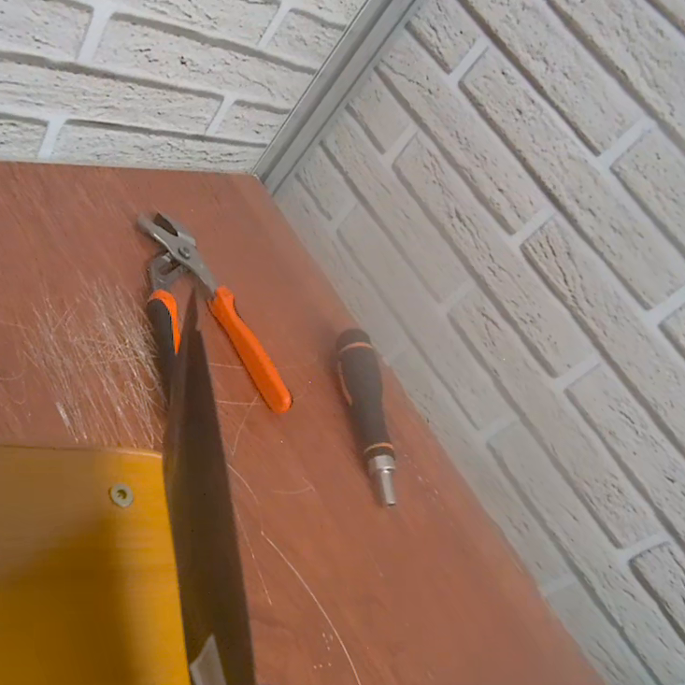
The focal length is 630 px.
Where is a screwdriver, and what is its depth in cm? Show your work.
Position in the image: (357, 359)
Edges: (351, 328), (381, 500)
Span in pixels = sqrt((381 - 351)^2 + (500 - 328)^2) = 175 px
Physical span: about 14.2 cm
Distance = focal length * physical span / span in pixels = 630 * 14.2 / 175 = 51.1 cm
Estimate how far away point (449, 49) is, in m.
0.589
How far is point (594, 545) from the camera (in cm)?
58.3
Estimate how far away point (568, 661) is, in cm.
53.0
